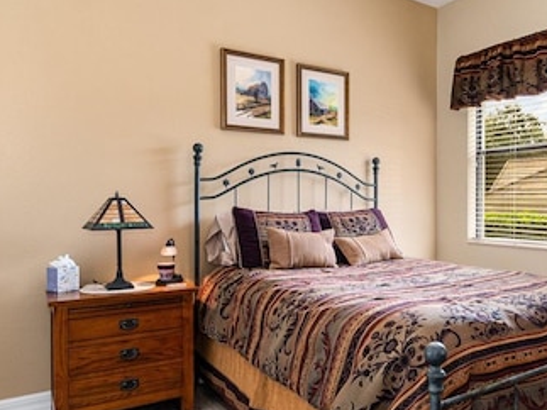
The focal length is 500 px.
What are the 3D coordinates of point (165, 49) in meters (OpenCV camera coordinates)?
(-0.64, -0.96, 3.22)

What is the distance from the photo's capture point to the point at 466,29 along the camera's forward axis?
402 centimetres

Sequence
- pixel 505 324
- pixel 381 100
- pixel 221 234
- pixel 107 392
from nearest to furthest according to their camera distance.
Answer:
1. pixel 505 324
2. pixel 107 392
3. pixel 221 234
4. pixel 381 100

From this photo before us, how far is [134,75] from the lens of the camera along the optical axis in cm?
312

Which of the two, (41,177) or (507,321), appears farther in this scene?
(41,177)

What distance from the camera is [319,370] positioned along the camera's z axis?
1.87 m

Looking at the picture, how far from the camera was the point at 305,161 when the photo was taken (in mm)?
3726

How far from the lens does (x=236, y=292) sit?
2710 millimetres

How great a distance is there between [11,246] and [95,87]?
38.1 inches

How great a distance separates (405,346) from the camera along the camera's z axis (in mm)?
1569

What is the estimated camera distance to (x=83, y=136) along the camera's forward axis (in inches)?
118

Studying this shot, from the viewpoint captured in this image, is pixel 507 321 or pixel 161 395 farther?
pixel 161 395

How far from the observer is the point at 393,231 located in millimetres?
4149

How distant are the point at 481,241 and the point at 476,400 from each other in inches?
102

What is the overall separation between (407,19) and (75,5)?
260 cm

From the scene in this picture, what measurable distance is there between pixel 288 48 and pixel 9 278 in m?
2.26

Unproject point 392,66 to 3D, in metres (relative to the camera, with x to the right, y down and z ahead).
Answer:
(1.02, -1.17, 4.10)

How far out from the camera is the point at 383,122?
406 centimetres

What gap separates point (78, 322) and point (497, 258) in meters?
2.96

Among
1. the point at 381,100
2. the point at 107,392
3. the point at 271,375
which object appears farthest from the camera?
the point at 381,100

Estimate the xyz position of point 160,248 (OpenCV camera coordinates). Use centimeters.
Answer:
(-66, 26, 320)

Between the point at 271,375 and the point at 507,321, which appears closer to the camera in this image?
the point at 507,321

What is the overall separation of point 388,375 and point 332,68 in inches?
109
